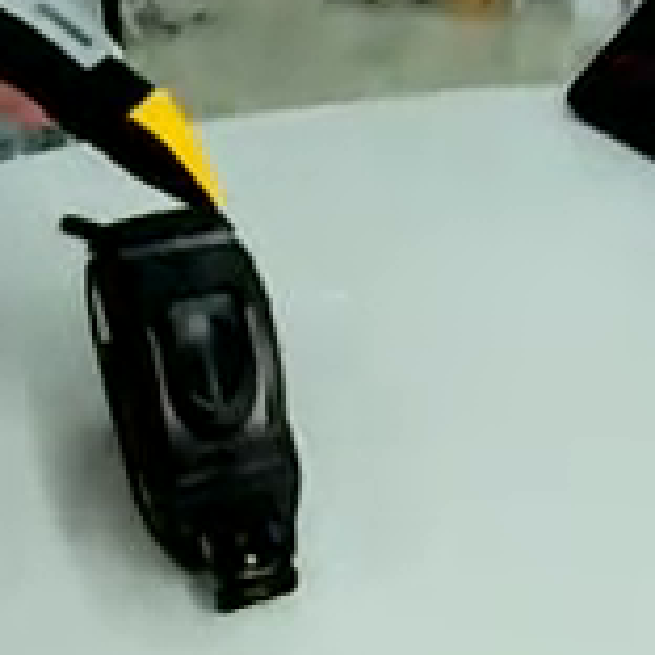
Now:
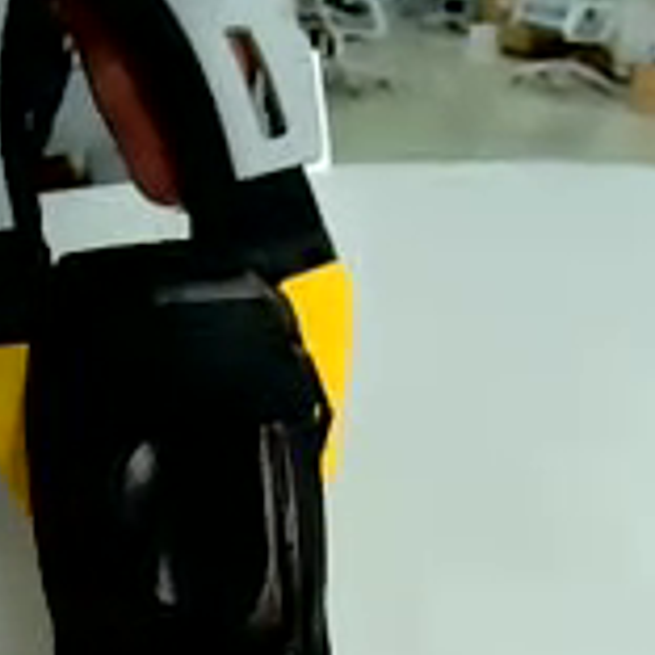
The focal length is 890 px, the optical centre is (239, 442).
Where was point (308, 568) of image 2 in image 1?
[277, 388]
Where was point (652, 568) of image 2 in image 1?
[480, 385]
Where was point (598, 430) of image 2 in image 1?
[433, 302]
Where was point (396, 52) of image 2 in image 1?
out of view
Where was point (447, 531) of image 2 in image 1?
[338, 378]
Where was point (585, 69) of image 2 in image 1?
out of view
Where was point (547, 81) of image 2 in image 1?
out of view
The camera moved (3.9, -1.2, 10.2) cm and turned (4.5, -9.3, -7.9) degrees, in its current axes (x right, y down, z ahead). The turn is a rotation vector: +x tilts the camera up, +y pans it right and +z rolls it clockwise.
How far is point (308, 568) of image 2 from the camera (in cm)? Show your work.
Match in image 1: (277, 388)
Lens distortion: small
Without the rotation = (277, 388) rotated by (-4.5, 9.3, 7.9) degrees = (426, 473)
Parallax in x = 426 - 308 = 118 px
Pixels from centre = 426 - 239 = 187 px
Depth = (focal length * move right - pixels from centre * move ahead) / parallax = (890 * 3.9 - 187 * 10.2) / 118 = (3471 - 1907.4) / 118 = 1563.6 / 118 = 13.3 cm
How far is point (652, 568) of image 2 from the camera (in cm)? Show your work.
Match in image 1: (480, 385)
Lens distortion: too large to triangulate
Depth: about 20.1 cm
